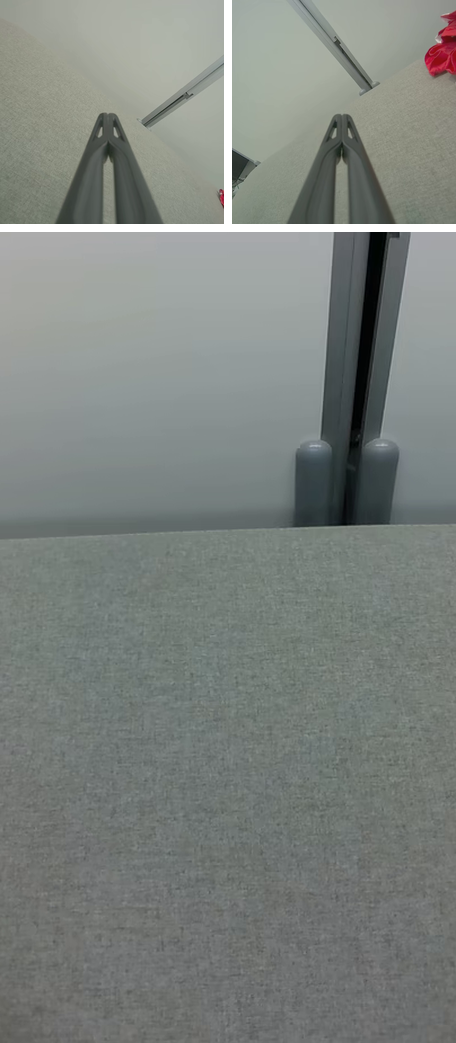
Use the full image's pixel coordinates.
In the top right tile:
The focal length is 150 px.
Range to the surface at x=362, y=80?
=> 69.7 centimetres
Distance of the surface at x=425, y=178 from the lens?
=> 16.8 centimetres
Of the surface at x=369, y=149 and the surface at x=273, y=163, which one is farther from the camera?
=> the surface at x=273, y=163
Who is nearer to the camera, the surface at x=352, y=38 or the surface at x=236, y=149?
=> the surface at x=352, y=38
Please verify whether the lens is less than 400 centimetres from the surface at x=238, y=158.
=> yes
Find the distance between the surface at x=236, y=149 and the surface at x=369, y=149.
=> 115.2 centimetres
